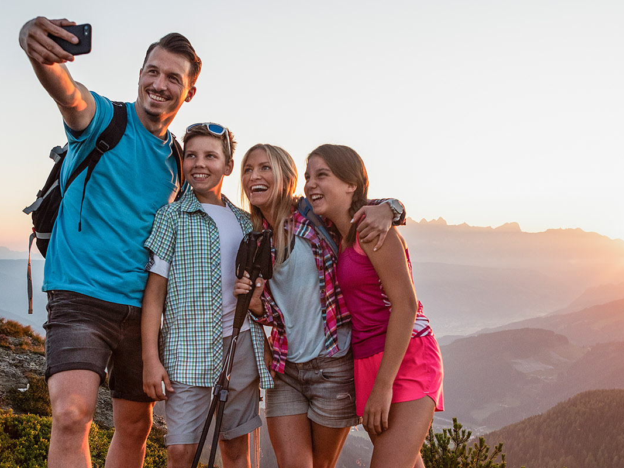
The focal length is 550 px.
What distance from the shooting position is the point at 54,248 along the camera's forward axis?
323 centimetres

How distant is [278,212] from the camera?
12.4 ft

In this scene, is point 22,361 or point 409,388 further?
point 22,361

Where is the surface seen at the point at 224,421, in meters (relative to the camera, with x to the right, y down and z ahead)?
(-0.54, 1.15, 3.38)

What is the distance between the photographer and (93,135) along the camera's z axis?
127 inches

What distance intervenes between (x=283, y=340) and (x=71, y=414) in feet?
4.32

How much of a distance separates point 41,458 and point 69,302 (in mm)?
5100

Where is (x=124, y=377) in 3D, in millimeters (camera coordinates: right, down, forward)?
(-1165, 890, 3401)

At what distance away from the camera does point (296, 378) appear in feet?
11.6

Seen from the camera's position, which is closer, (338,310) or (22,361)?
(338,310)

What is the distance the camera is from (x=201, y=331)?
132 inches

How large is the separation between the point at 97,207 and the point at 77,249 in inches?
10.5

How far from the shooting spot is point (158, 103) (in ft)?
11.2

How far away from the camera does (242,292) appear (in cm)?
334

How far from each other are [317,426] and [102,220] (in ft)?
6.10

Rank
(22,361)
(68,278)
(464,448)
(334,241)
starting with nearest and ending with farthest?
(68,278), (334,241), (464,448), (22,361)

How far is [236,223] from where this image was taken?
12.3ft

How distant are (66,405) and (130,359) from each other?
63 cm

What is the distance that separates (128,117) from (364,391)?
2266 millimetres

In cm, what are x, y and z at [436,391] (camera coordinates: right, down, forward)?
(79, 100, 354)

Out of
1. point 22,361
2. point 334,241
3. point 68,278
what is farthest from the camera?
point 22,361

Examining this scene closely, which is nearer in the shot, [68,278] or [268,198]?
[68,278]

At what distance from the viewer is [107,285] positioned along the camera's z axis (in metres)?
3.16
